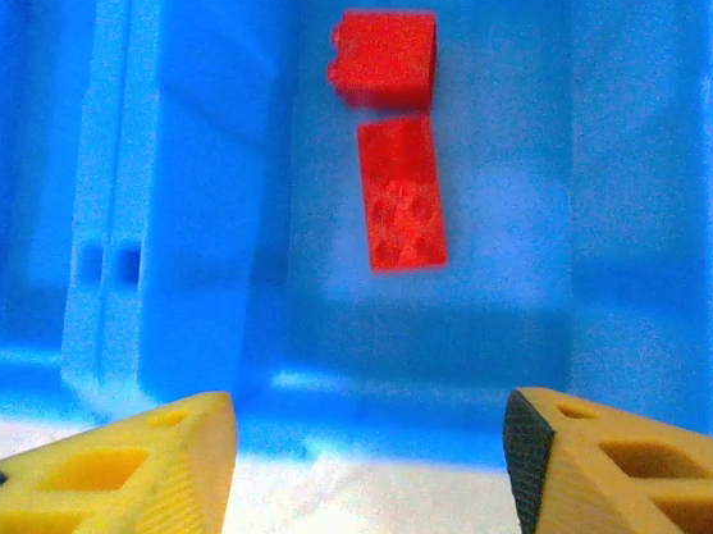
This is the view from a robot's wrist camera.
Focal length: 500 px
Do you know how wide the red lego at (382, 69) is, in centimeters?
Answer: 4.1
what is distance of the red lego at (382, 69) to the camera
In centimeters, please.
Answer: 20.5
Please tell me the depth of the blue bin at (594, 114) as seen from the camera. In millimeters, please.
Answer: 191
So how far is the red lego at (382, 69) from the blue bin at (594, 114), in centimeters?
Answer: 8.5
